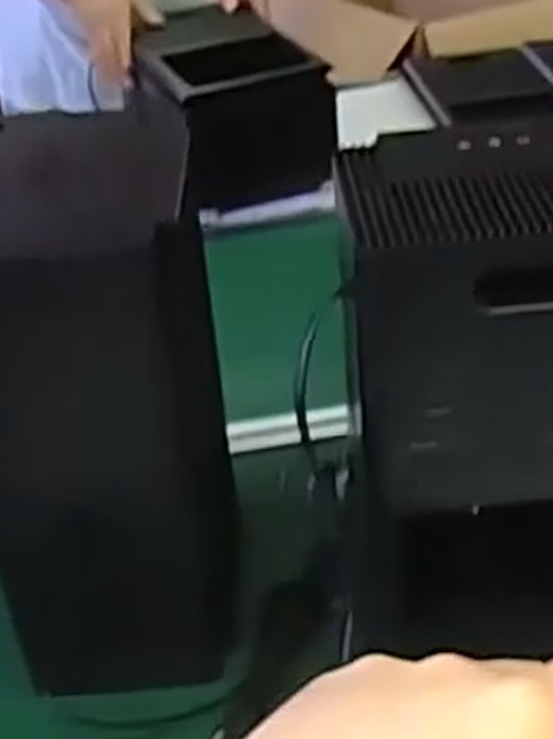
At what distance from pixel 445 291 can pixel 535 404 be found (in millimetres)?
93

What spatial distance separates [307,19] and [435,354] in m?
1.254

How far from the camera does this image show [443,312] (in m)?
0.570

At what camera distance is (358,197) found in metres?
0.580

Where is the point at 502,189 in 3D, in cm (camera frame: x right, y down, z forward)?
(12.8, -10.2, 59.2)

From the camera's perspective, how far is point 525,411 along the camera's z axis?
602 millimetres

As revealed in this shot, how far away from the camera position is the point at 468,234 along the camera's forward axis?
0.558 metres

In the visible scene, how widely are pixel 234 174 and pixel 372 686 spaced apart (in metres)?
1.091

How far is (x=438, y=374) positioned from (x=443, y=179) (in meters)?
0.112

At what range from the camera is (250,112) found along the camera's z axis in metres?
1.264

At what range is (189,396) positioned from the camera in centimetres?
67.2

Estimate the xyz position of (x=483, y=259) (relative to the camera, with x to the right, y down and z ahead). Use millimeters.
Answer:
(111, -59, 557)

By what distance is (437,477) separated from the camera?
0.617 m

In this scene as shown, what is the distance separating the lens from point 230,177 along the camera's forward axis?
128.8cm

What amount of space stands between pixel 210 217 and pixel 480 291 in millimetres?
764

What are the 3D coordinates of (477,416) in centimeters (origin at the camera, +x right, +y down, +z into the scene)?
(11.6, 2.7, 60.2)

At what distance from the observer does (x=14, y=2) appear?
5.106 feet

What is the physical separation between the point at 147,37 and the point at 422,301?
98.5 centimetres
